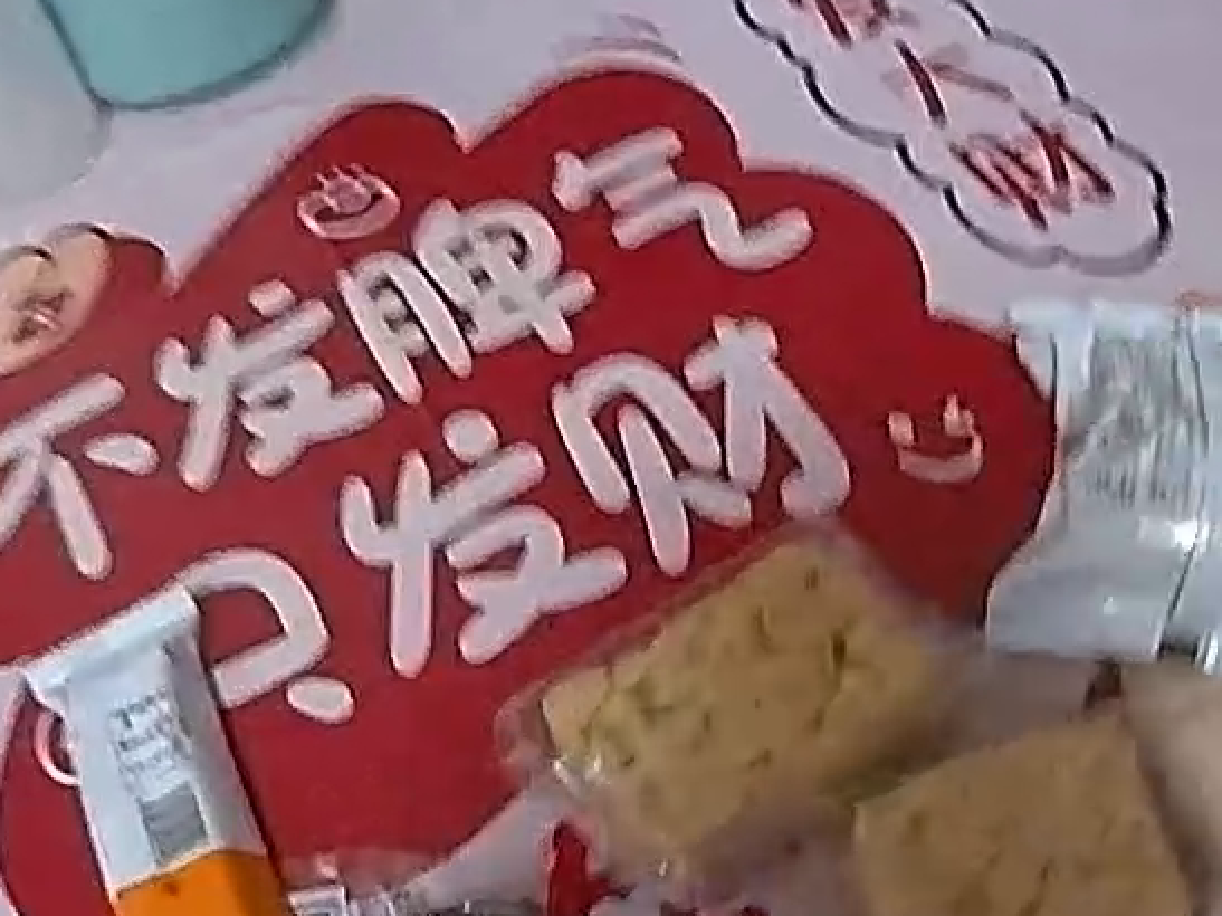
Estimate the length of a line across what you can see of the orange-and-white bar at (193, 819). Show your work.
Actual span ≈ 4.1 cm
Edge pixels: (94, 848), (249, 804)
Apparent span = √((249 - 94)² + (848 - 804)²) = 161 px
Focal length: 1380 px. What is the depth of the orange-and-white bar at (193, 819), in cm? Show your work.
Depth = focal length × actual span / apparent span = 1380 × 4.1 / 161 = 35.1 cm
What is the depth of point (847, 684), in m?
0.305
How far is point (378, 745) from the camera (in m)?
0.355
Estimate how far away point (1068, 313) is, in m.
0.343
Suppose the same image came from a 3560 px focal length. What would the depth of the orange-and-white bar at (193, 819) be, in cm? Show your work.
Depth = focal length × actual span / apparent span = 3560 × 4.1 / 161 = 90.7 cm
